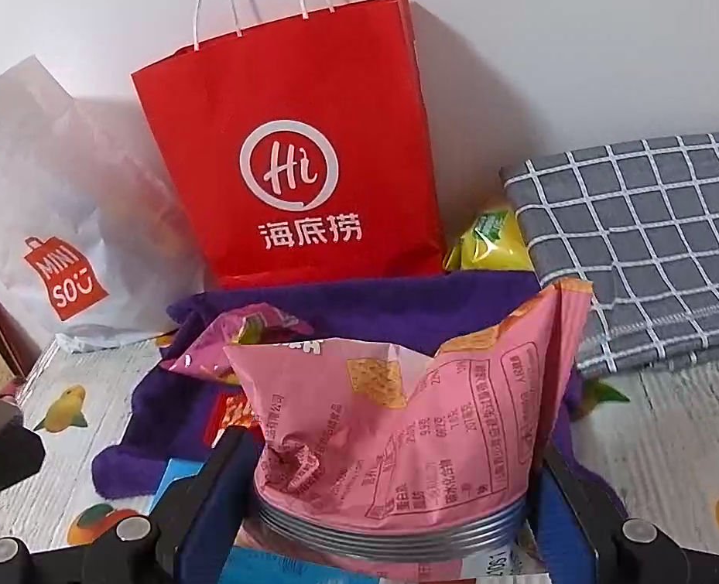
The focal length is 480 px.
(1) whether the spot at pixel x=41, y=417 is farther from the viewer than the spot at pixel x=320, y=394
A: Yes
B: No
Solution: A
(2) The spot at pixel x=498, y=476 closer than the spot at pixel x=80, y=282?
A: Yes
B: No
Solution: A
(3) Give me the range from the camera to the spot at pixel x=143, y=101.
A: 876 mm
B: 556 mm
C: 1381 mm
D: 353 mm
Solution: D
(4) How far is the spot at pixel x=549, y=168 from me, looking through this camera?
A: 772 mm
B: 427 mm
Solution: B
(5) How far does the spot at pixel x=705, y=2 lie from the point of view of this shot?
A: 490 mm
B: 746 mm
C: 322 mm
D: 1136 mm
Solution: C
